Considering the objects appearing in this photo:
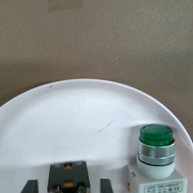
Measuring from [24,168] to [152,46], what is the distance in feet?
0.441

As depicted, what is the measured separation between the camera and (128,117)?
16.5cm

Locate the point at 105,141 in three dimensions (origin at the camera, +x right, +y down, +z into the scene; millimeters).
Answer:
(7, 35, 168)

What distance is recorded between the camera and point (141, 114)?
6.46 inches

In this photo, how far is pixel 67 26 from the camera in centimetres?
15.1

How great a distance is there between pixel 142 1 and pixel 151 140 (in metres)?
0.097

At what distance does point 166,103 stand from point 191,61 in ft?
0.120

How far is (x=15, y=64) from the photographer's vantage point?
15.0 centimetres

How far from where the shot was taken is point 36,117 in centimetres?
15.5

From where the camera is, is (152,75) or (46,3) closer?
(46,3)

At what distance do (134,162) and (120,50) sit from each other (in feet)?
0.294

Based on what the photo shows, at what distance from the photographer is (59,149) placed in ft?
0.538

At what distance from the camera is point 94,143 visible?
16.7cm

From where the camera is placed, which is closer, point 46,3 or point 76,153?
point 46,3

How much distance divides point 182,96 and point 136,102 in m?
0.041

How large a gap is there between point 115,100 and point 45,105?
0.168 ft

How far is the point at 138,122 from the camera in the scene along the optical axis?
0.167 m

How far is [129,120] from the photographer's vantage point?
16.6cm

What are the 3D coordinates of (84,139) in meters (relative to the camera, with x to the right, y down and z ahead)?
(-0.009, 0.034, 0.166)

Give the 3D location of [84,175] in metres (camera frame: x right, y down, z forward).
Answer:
(-0.009, 0.058, 0.154)
